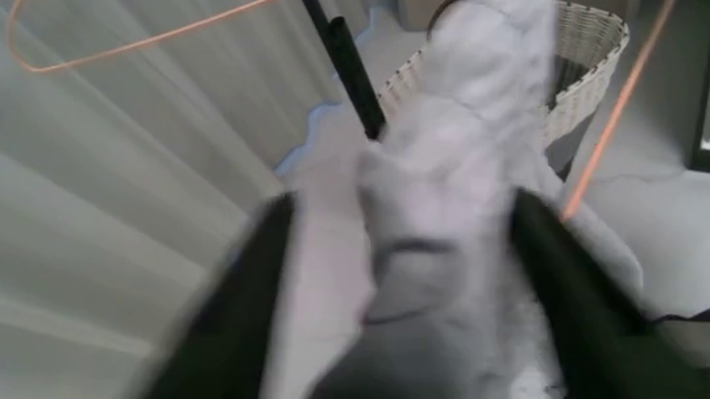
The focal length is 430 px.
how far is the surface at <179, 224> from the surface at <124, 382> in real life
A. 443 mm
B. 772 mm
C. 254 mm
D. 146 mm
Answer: A
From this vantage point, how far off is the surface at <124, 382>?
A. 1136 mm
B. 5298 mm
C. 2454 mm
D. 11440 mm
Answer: A
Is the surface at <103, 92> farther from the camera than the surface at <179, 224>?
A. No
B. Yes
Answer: A
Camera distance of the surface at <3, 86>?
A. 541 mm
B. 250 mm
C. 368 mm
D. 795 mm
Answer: D
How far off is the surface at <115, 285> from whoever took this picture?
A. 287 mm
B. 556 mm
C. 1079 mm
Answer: C
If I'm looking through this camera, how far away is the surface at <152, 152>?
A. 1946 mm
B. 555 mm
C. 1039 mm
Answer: C
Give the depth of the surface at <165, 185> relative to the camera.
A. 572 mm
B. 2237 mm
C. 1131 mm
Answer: C
